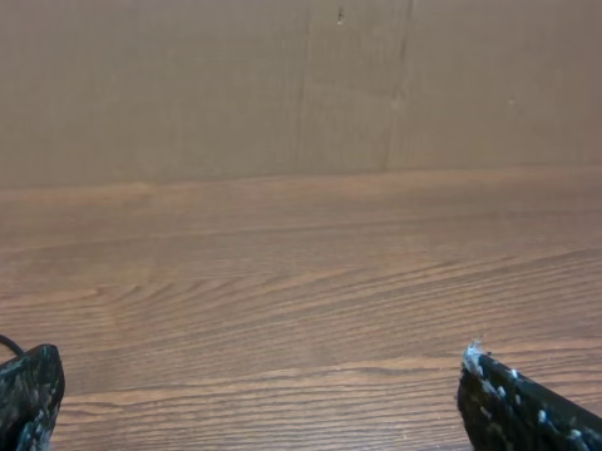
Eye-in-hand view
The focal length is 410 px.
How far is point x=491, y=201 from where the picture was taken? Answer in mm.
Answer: Approx. 592 millimetres.
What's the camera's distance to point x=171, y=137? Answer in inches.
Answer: Approx. 23 inches.
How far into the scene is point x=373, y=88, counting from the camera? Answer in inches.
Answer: Approx. 24 inches.
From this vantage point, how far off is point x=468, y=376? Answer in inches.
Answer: Approx. 4 inches.
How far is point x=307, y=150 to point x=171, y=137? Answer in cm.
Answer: Approx. 21 centimetres.
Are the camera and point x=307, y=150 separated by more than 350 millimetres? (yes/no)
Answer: Yes.
